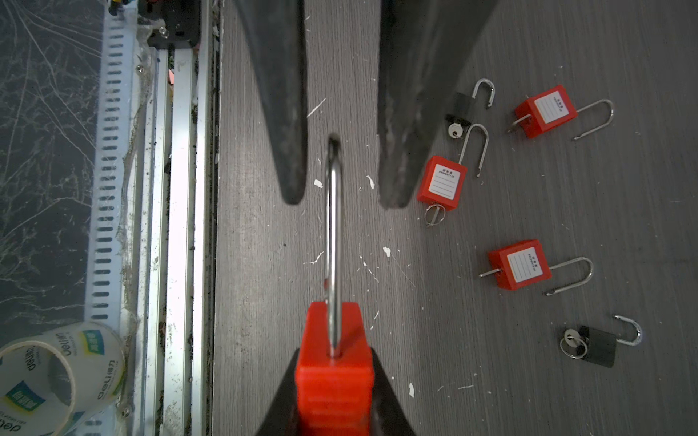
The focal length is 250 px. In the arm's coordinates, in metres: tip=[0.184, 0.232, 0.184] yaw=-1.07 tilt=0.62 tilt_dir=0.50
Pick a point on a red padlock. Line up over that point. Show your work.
Red padlock: pixel (335, 371)
Going straight down, the gripper lands at: (330, 359)
Offset right in the picture: about 0.001 m
Offset up in the picture: about 0.008 m (as if seen from straight overhead; perspective puts the point's pixel below the landing spot)
Picture right, in the arm's axes = (cos(yaw), sin(yaw)) = (cos(-1.07), sin(-1.07)) = (0.480, -0.877)
Picture up, in the arm's axes = (-sin(yaw), cos(yaw)) = (0.877, 0.480)
Move = offset right * picture right + offset up * picture up = 0.001 * (0.480, -0.877) + 0.008 * (0.877, 0.480) = (0.007, 0.003) m
New position = tip + move = (0.184, 0.232) + (0.007, 0.003) = (0.191, 0.235) m
Distance to move = sqrt(0.007^2 + 0.003^2) = 0.008 m
Lined up before the move (within 0.02 m)? 0.008 < 0.02, so yes
